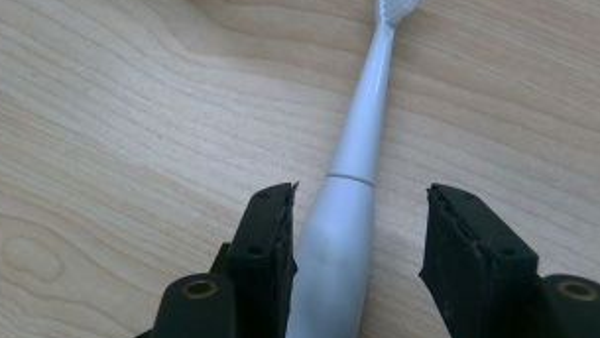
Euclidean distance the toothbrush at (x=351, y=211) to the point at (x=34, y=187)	11.8 cm
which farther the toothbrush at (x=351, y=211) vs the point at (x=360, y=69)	the point at (x=360, y=69)
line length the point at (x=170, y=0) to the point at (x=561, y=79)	15.2 cm
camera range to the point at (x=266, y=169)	15.3 cm
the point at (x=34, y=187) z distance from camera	16.3 cm
